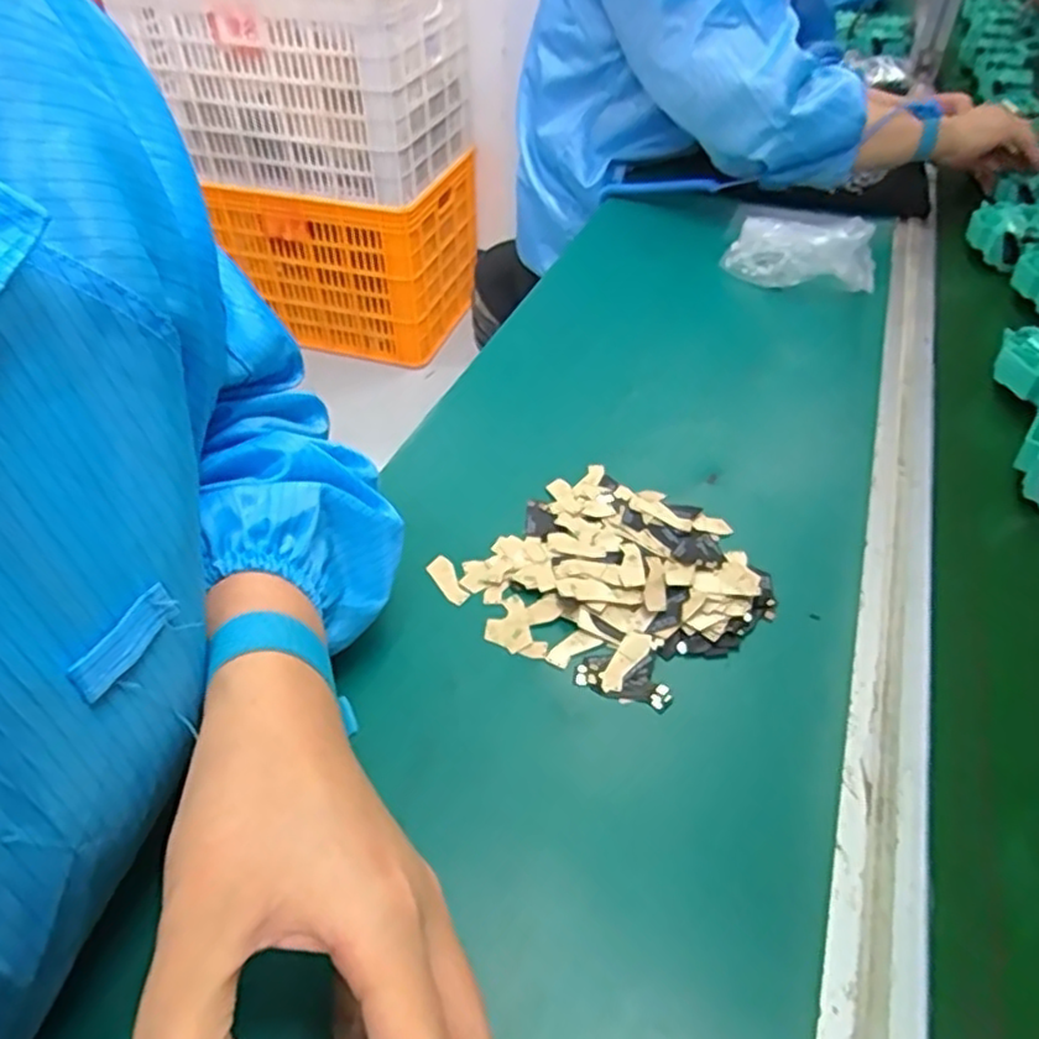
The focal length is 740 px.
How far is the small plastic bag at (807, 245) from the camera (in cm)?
65.2
